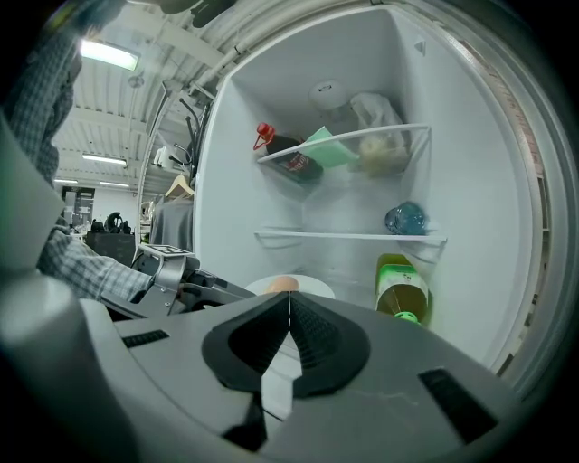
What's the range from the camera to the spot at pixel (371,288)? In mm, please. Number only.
433
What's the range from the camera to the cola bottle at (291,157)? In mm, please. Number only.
357
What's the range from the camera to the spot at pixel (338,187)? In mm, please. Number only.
517
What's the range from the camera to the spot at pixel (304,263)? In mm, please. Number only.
589
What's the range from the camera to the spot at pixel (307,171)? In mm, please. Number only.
456
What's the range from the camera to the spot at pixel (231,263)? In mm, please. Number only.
300
